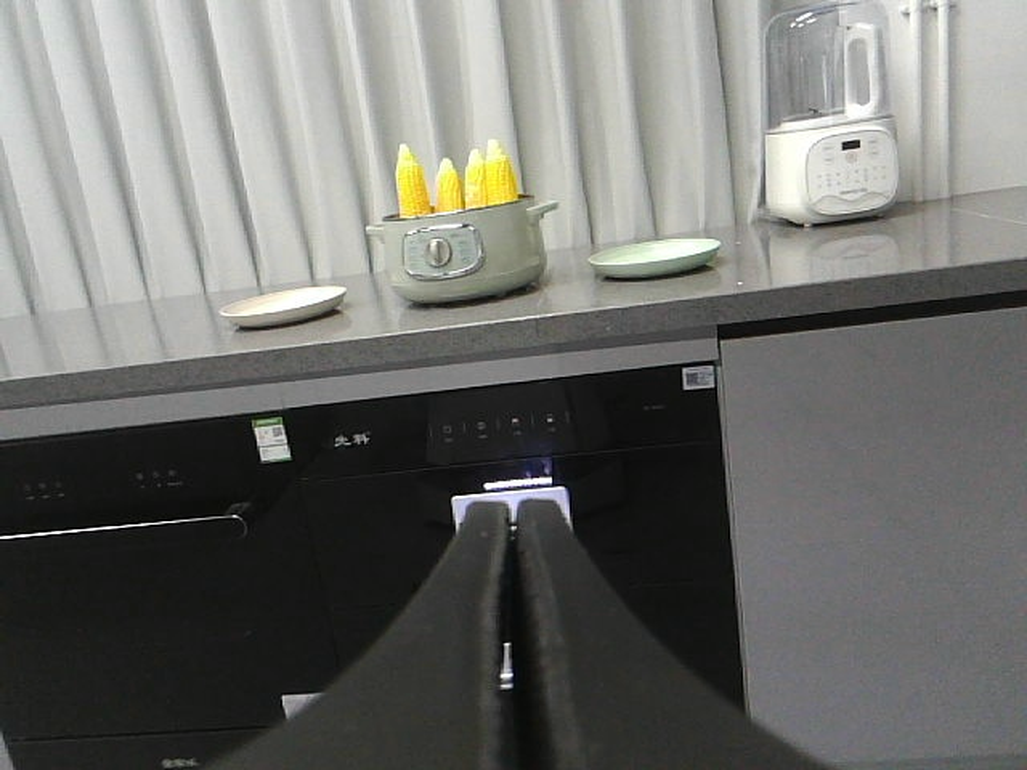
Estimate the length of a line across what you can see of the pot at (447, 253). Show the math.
Actual size ≈ 23.3 cm
Endpoints: (387, 263), (541, 240)
Size in pixels = √((541 - 387)² + (263 - 240)²) = 156 px
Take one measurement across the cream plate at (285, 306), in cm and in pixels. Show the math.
Actual size ≈ 18.0 cm
Endpoints: (224, 317), (343, 297)
Size in pixels = √((343 - 224)² + (317 - 297)²) = 121 px
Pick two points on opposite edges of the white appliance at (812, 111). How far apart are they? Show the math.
Actual size ≈ 23.0 cm
Endpoints: (765, 113), (890, 110)
Size in pixels = √((890 - 765)² + (113 - 110)²) = 125 px
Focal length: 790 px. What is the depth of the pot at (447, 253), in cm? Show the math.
Depth = focal length · actual size / size in pixels = 790 · 23.3 / 156 = 118.0 cm
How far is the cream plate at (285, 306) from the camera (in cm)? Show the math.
Depth = focal length · actual size / size in pixels = 790 · 18.0 / 121 = 117.5 cm
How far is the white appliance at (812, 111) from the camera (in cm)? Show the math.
Depth = focal length · actual size / size in pixels = 790 · 23.0 / 125 = 145.4 cm
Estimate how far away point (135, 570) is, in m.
1.19
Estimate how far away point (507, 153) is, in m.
1.58
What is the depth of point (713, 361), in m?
1.03
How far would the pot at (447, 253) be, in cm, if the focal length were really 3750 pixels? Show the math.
Depth = focal length · actual size / size in pixels = 3750 · 23.3 / 156 = 560.1 cm
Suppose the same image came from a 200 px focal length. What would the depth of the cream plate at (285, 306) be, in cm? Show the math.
Depth = focal length · actual size / size in pixels = 200 · 18.0 / 121 = 29.8 cm
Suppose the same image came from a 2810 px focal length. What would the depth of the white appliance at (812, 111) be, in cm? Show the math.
Depth = focal length · actual size / size in pixels = 2810 · 23.0 / 125 = 517.0 cm
